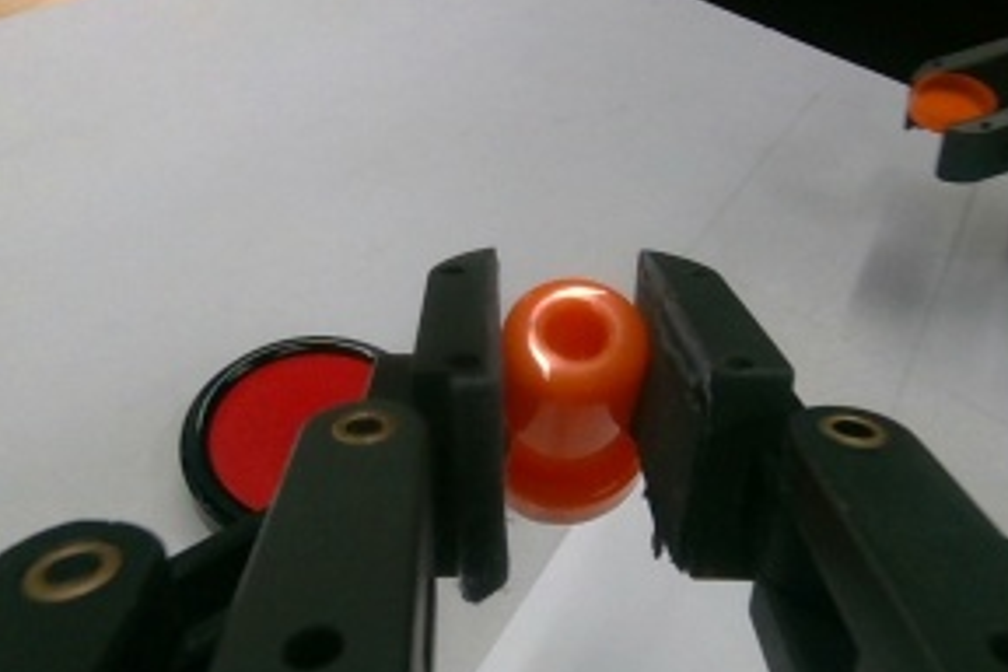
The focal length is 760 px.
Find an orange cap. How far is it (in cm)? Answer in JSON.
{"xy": [953, 99], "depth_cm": 26.7}
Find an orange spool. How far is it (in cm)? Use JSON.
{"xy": [572, 327], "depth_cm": 10.2}
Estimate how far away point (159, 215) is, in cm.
25.9
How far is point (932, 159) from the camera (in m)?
0.38
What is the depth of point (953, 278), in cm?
31.9
